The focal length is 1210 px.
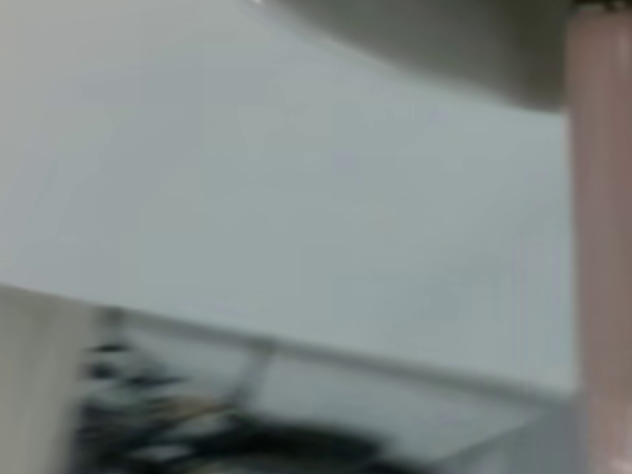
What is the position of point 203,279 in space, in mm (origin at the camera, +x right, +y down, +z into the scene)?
(-53, 20, 566)

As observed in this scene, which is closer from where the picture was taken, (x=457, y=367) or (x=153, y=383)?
(x=457, y=367)

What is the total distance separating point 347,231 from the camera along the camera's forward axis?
0.47m

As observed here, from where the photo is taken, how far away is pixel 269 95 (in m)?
0.36

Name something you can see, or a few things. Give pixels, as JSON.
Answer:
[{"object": "spoon handle", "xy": [619, 229]}]

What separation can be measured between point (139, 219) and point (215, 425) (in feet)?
3.31

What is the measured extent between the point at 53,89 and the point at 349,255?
15.2 cm

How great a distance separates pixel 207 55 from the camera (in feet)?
1.13

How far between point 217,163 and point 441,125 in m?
0.09

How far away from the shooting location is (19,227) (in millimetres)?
538

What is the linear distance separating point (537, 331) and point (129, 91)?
24.6cm

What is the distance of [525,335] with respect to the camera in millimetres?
557

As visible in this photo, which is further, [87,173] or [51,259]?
[51,259]

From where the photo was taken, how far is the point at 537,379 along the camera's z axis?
0.63 meters

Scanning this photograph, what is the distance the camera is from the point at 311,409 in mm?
1249

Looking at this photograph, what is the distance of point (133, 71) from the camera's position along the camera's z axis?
1.190ft

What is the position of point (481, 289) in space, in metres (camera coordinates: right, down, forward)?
(0.068, 0.022, 0.504)

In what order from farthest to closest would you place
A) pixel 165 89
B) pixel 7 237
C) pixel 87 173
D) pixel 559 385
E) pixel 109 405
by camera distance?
pixel 109 405 > pixel 559 385 > pixel 7 237 > pixel 87 173 > pixel 165 89
